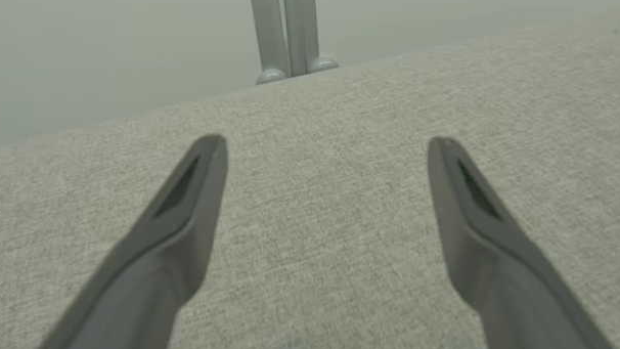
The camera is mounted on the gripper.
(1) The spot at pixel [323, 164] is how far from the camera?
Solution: 20.8 cm
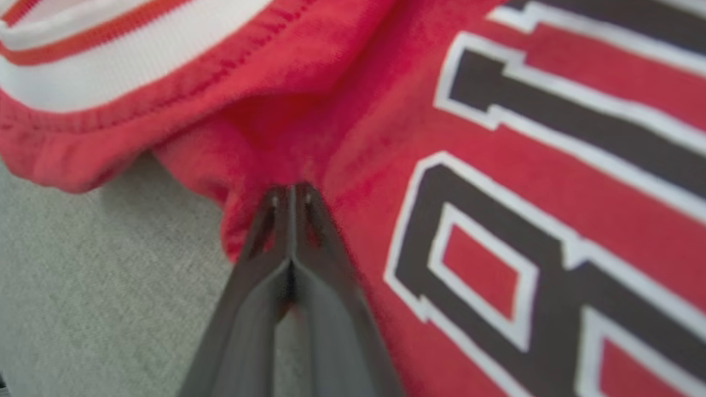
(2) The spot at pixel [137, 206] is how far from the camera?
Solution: 13.2 cm
